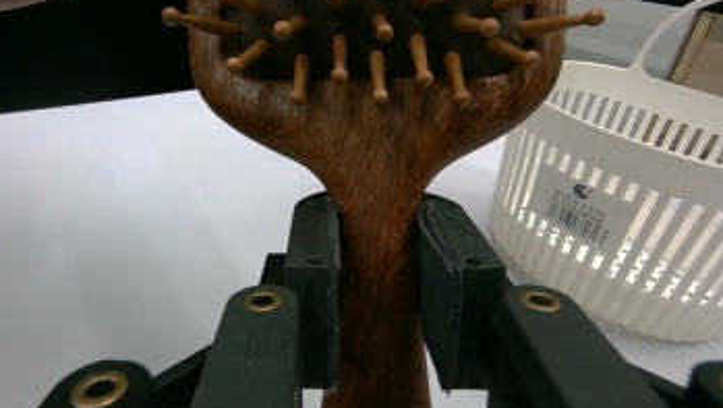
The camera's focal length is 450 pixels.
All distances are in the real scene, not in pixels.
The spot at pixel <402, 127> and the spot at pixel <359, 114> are 8 mm apart.
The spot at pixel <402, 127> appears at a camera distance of 82 mm.
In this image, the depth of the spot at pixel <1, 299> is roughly 215 mm.
